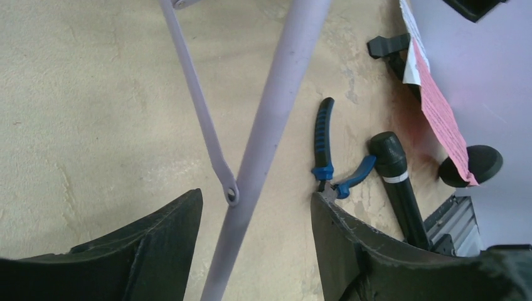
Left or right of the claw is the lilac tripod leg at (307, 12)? right
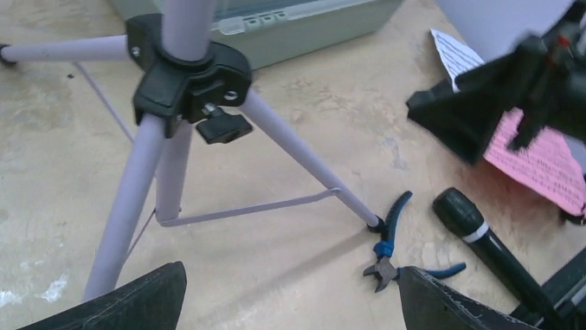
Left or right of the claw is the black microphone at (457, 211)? right
